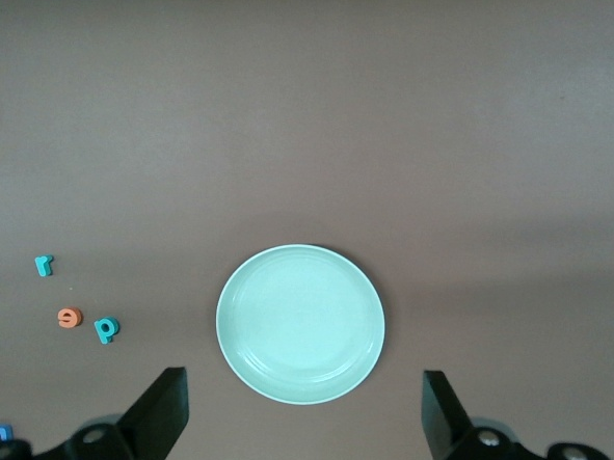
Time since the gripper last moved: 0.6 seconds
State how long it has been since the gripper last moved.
The gripper last moved 0.6 seconds ago.
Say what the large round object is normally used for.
serving or holding food
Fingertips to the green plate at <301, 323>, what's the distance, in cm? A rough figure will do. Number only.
33
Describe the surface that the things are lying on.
a plain grey-brown surface
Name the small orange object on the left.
a toy letter, apparently an s
